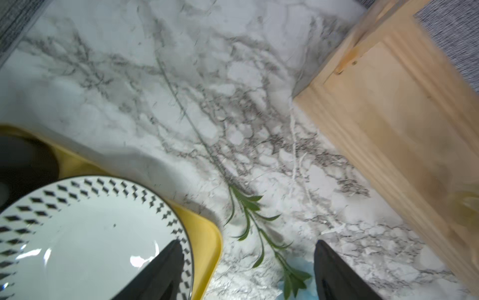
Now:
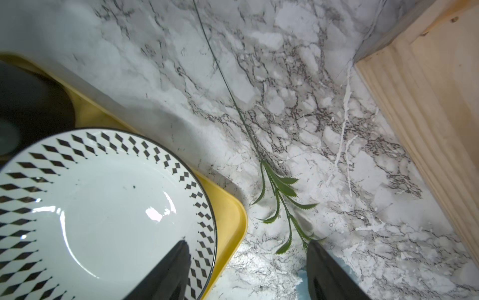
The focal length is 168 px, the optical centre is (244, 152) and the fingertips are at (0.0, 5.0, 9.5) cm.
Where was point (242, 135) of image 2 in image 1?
[211, 165]
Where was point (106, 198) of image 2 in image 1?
[87, 240]
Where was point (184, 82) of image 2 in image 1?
[157, 129]
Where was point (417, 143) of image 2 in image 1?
[351, 152]
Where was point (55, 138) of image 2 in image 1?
[42, 190]
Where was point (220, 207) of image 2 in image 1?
[196, 232]
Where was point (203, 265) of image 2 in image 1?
[184, 289]
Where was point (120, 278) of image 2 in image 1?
out of view
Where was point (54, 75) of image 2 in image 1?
[42, 137]
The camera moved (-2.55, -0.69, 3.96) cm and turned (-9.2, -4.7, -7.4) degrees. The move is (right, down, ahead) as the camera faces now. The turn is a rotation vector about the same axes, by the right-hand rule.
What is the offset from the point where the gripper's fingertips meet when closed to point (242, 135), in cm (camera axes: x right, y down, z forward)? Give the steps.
Same point in image 1: (211, 165)
Lens distortion: small
Corrected for the turn = (211, 165) rotated by (9.2, 4.7, 7.4) degrees = (225, 135)
Shift in x = 225 - 242 = -17 px
Pixels from centre = 225 - 244 = -19 px
Depth = (focal length * move right - pixels from centre * move ahead) / shift = (168 * (-2.55) - (-19) * 3.96) / (-17) = (-428.4 - (-75.24)) / (-17) = -353.16 / (-17) = 20.8 cm
Right of the camera = (x - centre x) * depth / focal length = (242 - 244) * 20.8 / 168 = -0.2 cm
Down from the camera = (y - centre y) * depth / focal length = (135 - 152) * 20.8 / 168 = -2.1 cm
Offset = (right, down, depth) - fingertips = (-0.2, -2.1, 20.8) - (0.0, 5.0, 9.5) = (-0.2, -7.1, 11.3) cm
Would the fingertips close on that exact spot? no
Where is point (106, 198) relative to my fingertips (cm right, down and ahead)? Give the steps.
Same point in image 1: (87, 240)
Lens distortion: small, but non-square pixels can throw off triangulation
Depth ~ 18.0 cm
Right of the camera ~ -15.0 cm
Down from the camera ~ 4.6 cm
Offset = (right, down, depth) - fingertips = (-15.0, 4.6, 18.0) - (0.0, 5.0, 9.5) = (-15.0, -0.4, 8.5) cm
Would the fingertips close on that exact spot? no
